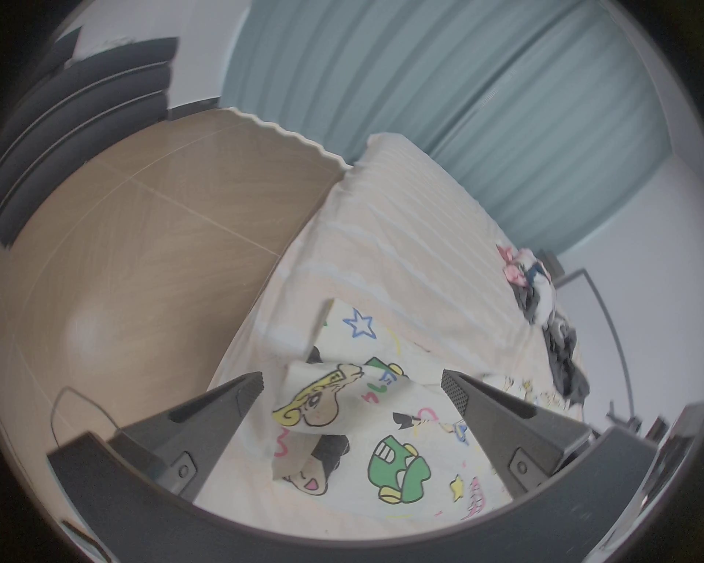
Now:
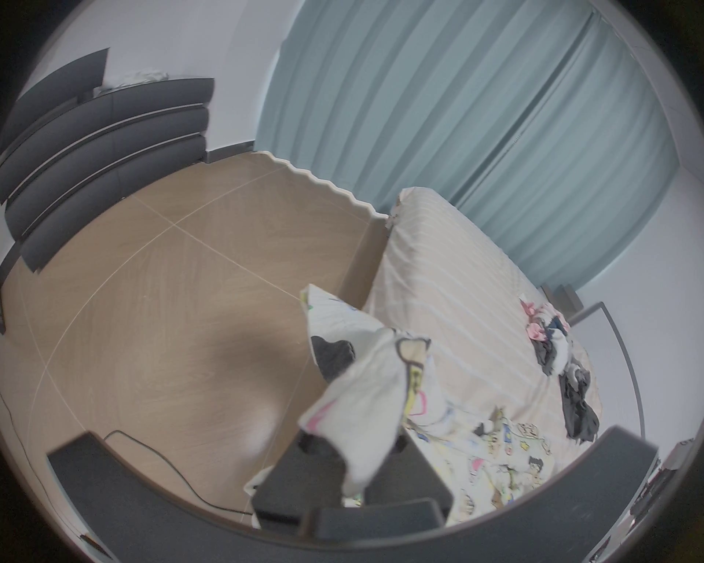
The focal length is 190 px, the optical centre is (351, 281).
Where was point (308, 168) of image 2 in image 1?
[276, 121]
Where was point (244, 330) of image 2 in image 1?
[187, 272]
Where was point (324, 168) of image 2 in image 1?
[292, 121]
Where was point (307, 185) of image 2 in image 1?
[273, 137]
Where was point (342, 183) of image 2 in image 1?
[311, 135]
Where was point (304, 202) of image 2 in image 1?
[267, 151]
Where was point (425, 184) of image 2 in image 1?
[396, 131]
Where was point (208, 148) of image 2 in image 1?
[170, 106]
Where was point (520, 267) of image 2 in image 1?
[500, 227]
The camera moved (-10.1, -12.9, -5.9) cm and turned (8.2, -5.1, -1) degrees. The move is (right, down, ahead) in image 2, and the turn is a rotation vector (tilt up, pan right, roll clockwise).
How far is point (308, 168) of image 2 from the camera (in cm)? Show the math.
In image 1: (276, 121)
Lens distortion: too large to triangulate
Depth ~ 137.6 cm
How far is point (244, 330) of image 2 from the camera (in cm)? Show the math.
In image 1: (187, 272)
Lens distortion: too large to triangulate
Depth ~ 56.7 cm
